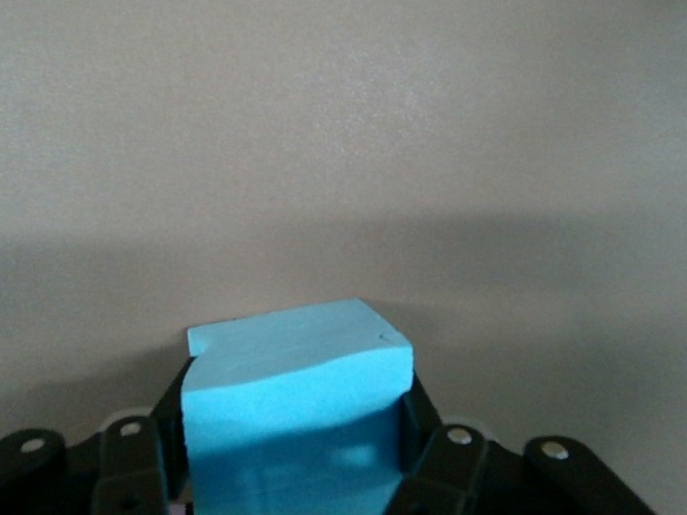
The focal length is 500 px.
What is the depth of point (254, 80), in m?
0.173
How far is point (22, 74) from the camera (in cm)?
15.7
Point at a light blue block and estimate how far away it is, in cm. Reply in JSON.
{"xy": [293, 391], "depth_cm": 12.5}
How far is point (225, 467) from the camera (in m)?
0.123
